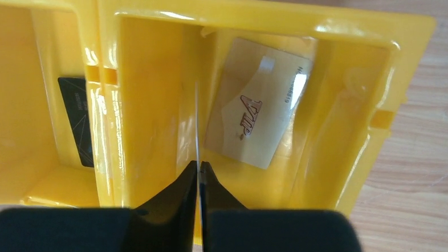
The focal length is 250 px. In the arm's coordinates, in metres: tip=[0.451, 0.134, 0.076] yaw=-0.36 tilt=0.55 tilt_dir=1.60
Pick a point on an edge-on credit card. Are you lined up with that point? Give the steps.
Edge-on credit card: pixel (197, 126)
Going straight down, the gripper lands at: (216, 138)
Error right in the picture ≈ -0.015 m
Error up in the picture ≈ 0.011 m
Picture right, in the arm's axes = (cos(yaw), sin(yaw)) = (cos(-0.36), sin(-0.36)) = (0.936, -0.352)
Picture up, in the arm's axes = (-sin(yaw), cos(yaw)) = (0.352, 0.936)
Move = error right × picture right + error up × picture up = -0.015 × (0.936, -0.352) + 0.011 × (0.352, 0.936) = (-0.010, 0.016) m
Goal = tip + move = (0.451, 0.134) + (-0.010, 0.016) = (0.441, 0.150) m
Length of the move = √((-0.010)² + 0.016²) = 0.019 m
Lined up (within 0.02 m)? 0.019 < 0.02, so yes
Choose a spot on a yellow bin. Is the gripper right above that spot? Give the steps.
Yellow bin: pixel (335, 26)
Going straight down, the gripper lands at: (216, 138)
Error right in the picture ≈ 0.057 m
Error up in the picture ≈ 0.077 m
Picture right, in the arm's axes = (cos(yaw), sin(yaw)) = (cos(-0.36), sin(-0.36)) = (0.936, -0.352)
Picture up, in the arm's axes = (-sin(yaw), cos(yaw)) = (0.352, 0.936)
Move = error right × picture right + error up × picture up = 0.057 × (0.936, -0.352) + 0.077 × (0.352, 0.936) = (0.080, 0.052) m
Goal = tip + move = (0.451, 0.134) + (0.080, 0.052) = (0.531, 0.186) m
Length of the move = √(0.080² + 0.052²) = 0.095 m
Lined up (within 0.02 m)? 0.095 ≥ 0.02, so no
